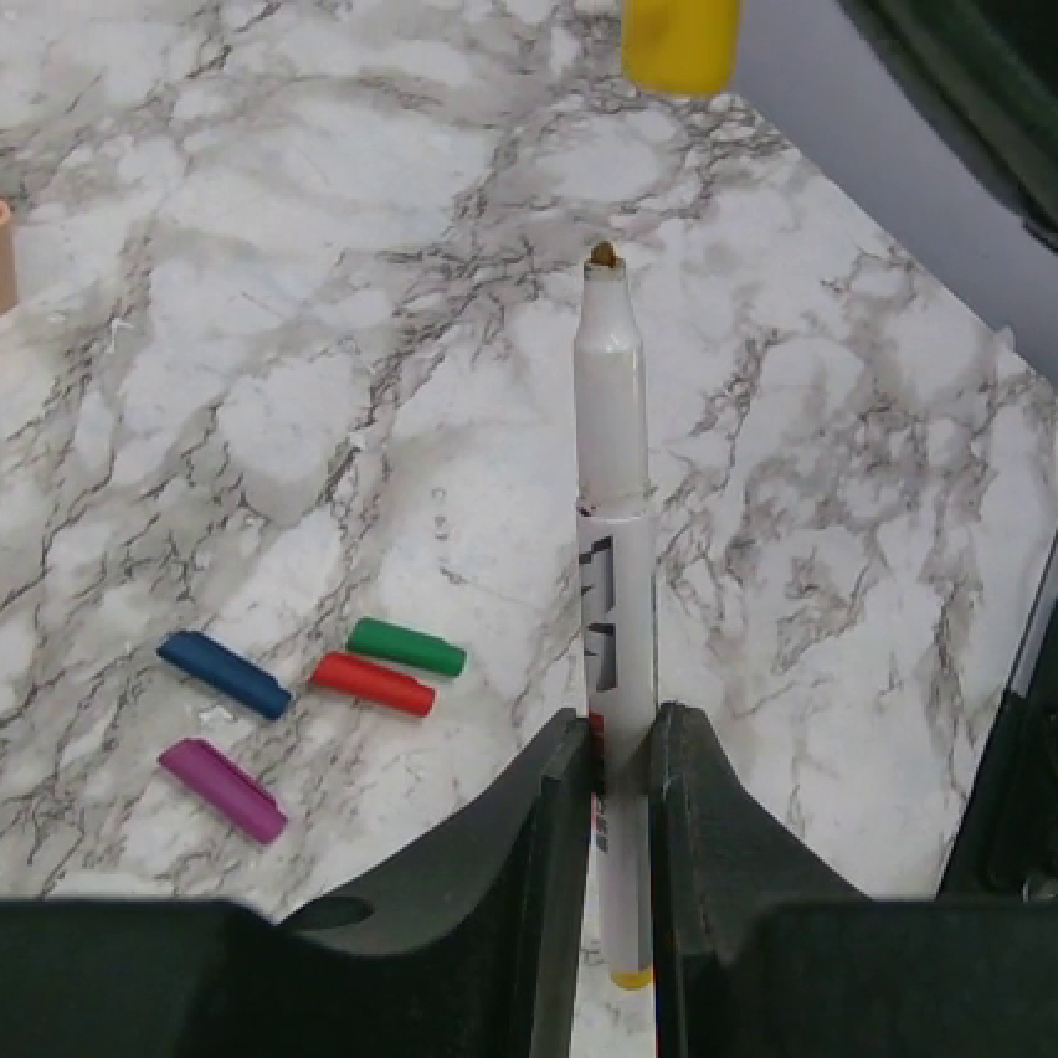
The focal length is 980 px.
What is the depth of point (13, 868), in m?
0.27
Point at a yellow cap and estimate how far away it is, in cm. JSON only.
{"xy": [679, 43], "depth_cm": 8.8}
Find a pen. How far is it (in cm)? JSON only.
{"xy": [607, 353], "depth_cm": 11.0}
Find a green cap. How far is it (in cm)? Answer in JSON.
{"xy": [376, 639], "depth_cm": 34.0}
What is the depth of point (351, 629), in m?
0.34
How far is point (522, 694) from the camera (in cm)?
36.9
